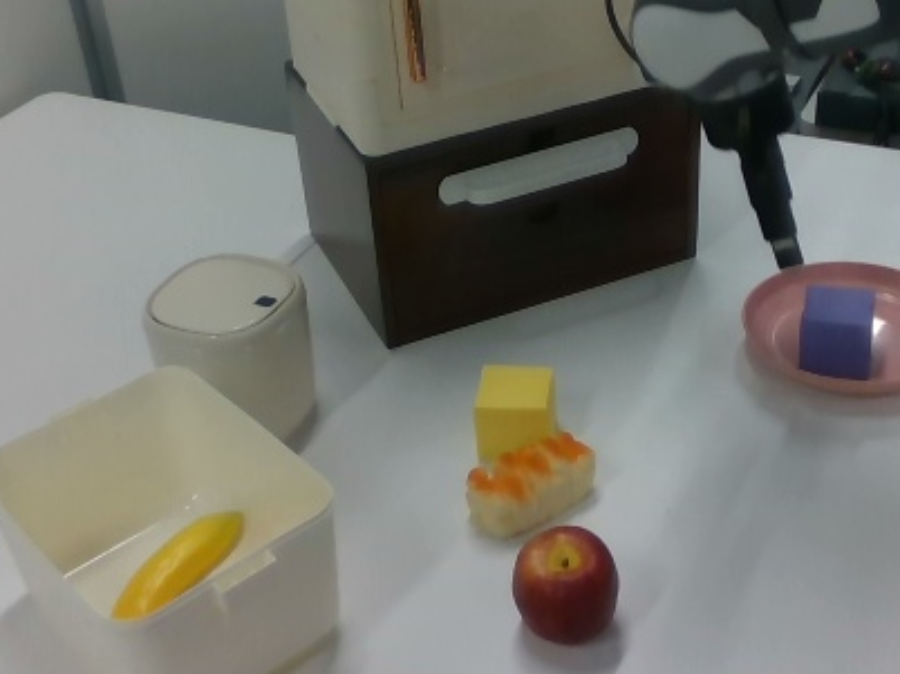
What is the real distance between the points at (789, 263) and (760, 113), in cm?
13.5
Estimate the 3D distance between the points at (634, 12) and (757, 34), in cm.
10.7
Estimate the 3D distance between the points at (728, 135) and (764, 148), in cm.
3.1
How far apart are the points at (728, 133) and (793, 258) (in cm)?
12.3
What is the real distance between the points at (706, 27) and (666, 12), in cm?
3.4
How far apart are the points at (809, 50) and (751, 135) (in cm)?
24.0
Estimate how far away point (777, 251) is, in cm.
115.6
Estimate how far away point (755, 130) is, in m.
1.114
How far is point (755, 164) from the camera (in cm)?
112.9
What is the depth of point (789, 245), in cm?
114.3
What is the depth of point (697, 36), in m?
0.934
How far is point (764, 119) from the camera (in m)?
1.110
